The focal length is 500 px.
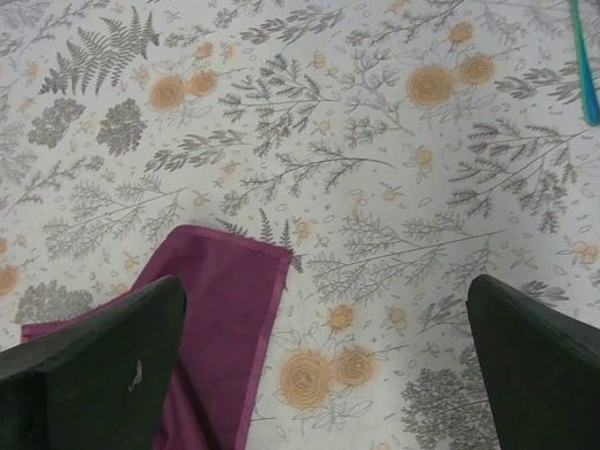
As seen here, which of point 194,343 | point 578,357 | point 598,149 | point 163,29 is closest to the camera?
point 578,357

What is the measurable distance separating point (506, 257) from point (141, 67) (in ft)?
1.34

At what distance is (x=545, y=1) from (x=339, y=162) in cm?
22.0

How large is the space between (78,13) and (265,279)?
40.5 centimetres

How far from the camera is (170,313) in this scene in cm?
13.8

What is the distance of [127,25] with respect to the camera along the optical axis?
0.55m

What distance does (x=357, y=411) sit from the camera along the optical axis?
37.0 centimetres

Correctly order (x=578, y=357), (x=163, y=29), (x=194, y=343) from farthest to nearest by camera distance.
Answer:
(x=163, y=29)
(x=194, y=343)
(x=578, y=357)

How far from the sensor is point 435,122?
408mm

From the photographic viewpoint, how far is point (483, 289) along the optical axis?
13.5 cm

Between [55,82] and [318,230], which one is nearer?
[318,230]

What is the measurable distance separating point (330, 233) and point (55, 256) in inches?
11.11

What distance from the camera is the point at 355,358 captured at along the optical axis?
1.248 feet

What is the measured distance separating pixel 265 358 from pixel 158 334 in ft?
0.94

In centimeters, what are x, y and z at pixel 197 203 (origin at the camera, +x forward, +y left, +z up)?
(46.4, 9.3, 1.9)

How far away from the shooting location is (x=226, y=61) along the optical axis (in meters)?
0.50

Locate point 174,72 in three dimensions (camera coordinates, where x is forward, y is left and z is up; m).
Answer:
(0.514, 0.127, 0.155)

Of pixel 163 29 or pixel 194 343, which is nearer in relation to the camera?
pixel 194 343

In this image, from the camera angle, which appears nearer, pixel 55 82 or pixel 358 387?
pixel 358 387

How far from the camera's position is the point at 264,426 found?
39.0cm

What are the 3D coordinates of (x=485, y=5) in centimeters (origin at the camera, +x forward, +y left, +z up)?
(42.1, -16.2, 19.1)

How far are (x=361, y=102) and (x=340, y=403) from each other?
0.25m

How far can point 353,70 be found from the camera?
447 mm
